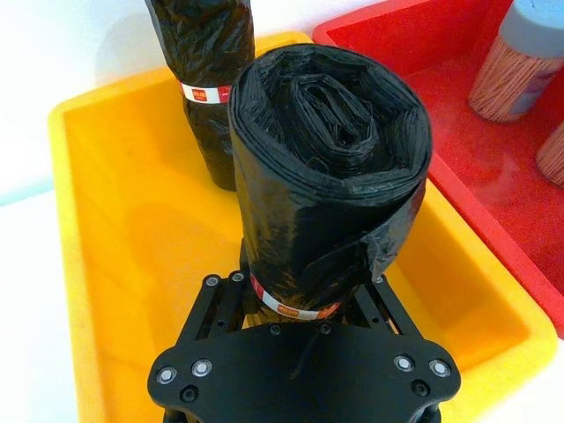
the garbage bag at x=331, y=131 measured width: 4.7 centimeters.
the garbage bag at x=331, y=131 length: 7.3 centimeters.
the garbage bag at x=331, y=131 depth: 8.5 centimeters.
